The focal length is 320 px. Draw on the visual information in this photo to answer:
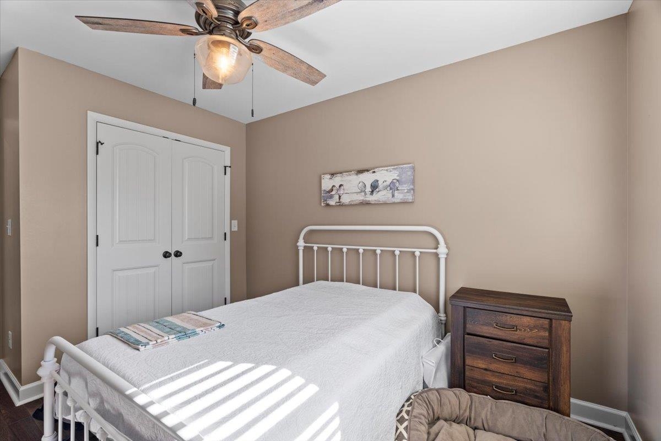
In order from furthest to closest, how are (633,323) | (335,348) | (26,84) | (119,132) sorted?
1. (119,132)
2. (26,84)
3. (633,323)
4. (335,348)

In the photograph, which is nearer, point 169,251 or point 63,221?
point 63,221

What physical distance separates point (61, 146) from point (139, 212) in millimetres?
696

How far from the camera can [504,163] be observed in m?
2.12

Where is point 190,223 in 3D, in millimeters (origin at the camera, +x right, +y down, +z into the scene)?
(-1358, 29, 3123)

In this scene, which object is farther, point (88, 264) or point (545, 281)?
point (88, 264)

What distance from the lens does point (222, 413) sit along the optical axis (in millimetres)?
934

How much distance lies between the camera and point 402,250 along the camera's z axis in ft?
8.20

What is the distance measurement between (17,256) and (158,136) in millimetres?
1337

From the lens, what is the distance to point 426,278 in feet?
7.93

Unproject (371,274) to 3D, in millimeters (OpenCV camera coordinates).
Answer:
(344, 455, 2691)

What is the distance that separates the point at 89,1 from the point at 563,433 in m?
3.12

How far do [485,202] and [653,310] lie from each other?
39.3 inches

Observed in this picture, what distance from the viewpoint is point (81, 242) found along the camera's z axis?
7.86ft

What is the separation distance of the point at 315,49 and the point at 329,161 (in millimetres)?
1014

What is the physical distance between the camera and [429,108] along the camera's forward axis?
2.42 metres

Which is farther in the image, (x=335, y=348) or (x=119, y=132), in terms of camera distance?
(x=119, y=132)

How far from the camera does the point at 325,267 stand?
2.97 m

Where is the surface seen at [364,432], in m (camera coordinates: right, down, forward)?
(0.13, 0.78, 1.18)

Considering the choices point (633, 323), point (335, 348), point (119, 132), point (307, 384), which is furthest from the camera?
point (119, 132)

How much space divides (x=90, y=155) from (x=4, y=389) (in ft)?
5.92

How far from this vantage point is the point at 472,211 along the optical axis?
7.32 feet

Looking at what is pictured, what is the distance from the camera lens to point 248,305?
205 cm
